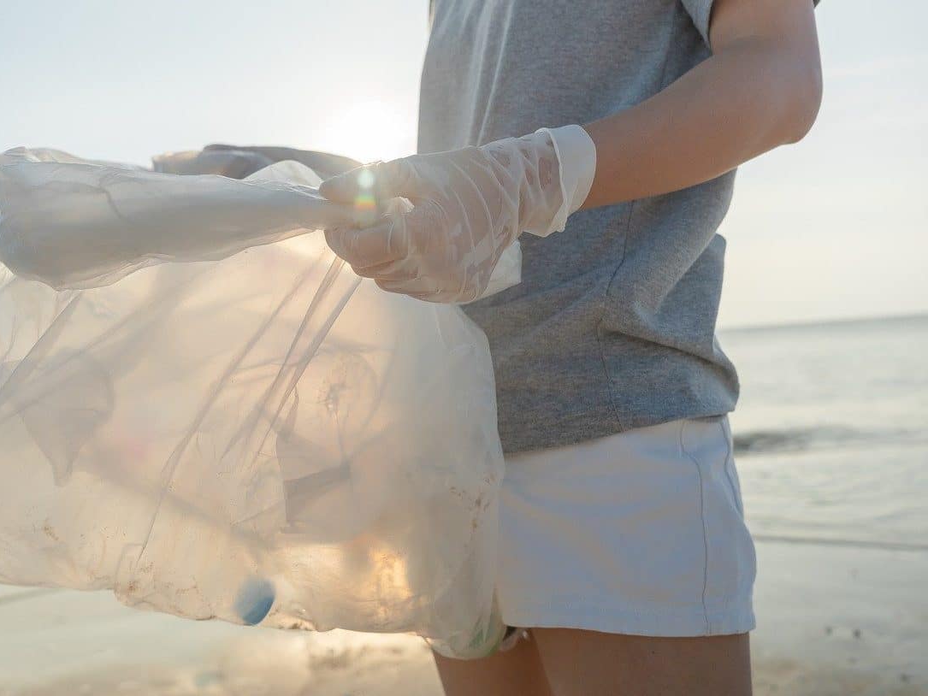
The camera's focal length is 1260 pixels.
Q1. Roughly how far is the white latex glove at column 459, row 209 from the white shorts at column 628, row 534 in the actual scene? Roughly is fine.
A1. 292 mm or so.

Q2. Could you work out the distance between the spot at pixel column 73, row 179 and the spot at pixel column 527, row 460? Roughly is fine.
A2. Somewhere around 412 mm.

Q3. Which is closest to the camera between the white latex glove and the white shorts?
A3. The white latex glove is closer to the camera.

